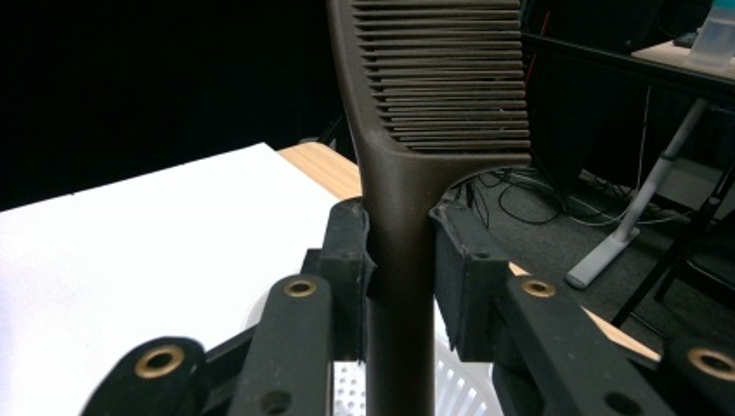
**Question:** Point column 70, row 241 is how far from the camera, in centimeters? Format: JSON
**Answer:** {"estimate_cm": 36.8}

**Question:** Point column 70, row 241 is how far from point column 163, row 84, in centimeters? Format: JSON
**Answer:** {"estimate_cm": 51.9}

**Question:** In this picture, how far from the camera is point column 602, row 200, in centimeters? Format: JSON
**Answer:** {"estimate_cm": 175.3}

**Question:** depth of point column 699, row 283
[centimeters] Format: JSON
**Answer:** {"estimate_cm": 79.4}

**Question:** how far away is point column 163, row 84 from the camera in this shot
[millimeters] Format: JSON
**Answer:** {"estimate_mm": 778}

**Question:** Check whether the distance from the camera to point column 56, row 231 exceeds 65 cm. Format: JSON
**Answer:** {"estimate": false}

